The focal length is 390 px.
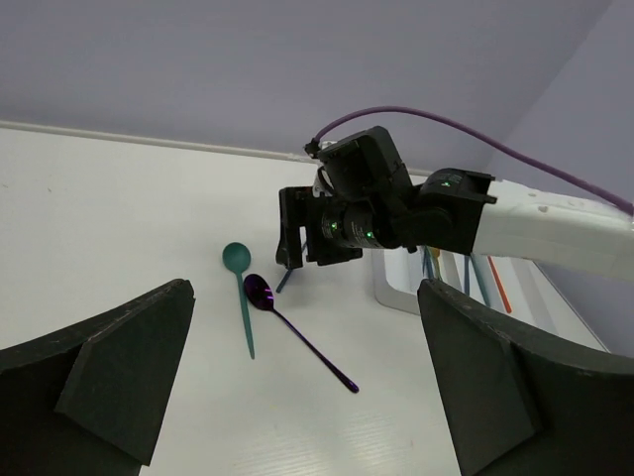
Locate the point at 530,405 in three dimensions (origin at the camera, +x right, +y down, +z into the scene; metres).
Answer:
(0.039, 0.029, 0.070)

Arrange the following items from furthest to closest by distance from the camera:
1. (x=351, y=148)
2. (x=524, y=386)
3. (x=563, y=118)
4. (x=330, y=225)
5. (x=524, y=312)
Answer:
(x=563, y=118) → (x=524, y=312) → (x=330, y=225) → (x=351, y=148) → (x=524, y=386)

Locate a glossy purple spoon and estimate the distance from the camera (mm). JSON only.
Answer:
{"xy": [298, 331], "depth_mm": 515}

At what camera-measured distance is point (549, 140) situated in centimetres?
89.9

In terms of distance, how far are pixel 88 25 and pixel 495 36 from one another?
729 mm

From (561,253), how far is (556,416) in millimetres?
311

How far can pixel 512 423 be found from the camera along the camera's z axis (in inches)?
3.05

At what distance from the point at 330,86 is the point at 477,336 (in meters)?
0.737

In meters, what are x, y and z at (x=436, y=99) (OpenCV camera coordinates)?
(0.256, -0.316, 0.847)

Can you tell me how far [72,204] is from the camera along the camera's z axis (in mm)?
531

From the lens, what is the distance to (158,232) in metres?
0.551

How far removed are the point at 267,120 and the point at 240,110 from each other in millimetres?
60

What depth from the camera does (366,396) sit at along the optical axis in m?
0.489

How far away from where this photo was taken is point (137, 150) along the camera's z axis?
65.7cm

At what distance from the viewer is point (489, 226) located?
13.15 inches

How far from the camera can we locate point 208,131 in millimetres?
755

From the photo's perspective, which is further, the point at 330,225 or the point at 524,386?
the point at 330,225

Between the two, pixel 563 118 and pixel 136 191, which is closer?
pixel 136 191
